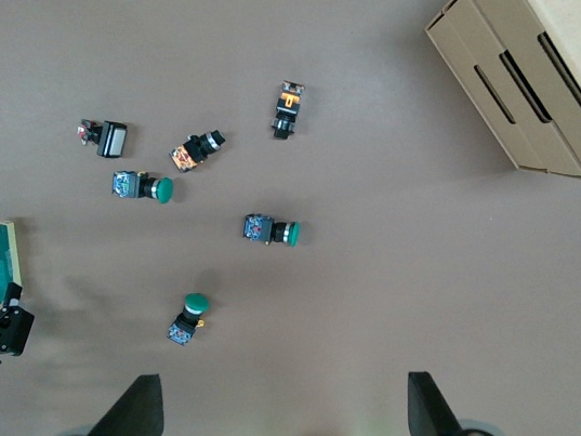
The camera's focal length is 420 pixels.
Find the distance between the point at column 115, row 214 and the camera. Tell me briefly. -> 65.6cm or so.
What is the direct line distance between the point at column 31, row 245 and the point at column 115, row 214? Tell me briefly. -> Best guess: 14.7cm.
Tell me the distance between the point at column 446, row 303 and the point at column 518, row 149. Tell me briefly. -> 25.5cm
Tell me the distance from the camera to the point at column 446, row 303. Answer in a sentence. -> Its depth is about 64.5cm.
Estimate the true distance between the point at column 499, row 321 and the point at column 278, row 341. Tell me briefly. -> Approximately 35.5cm.
In this picture, how far from the camera is the point at column 518, row 149? Tell me briefly. -> Maybe 54.9cm.
i need the depth for the point at column 31, row 245
Tell me briefly. -> Estimated at 67.6cm.
What is the depth value of the point at column 499, row 321? Answer in a sentence. -> The depth is 64.4cm.
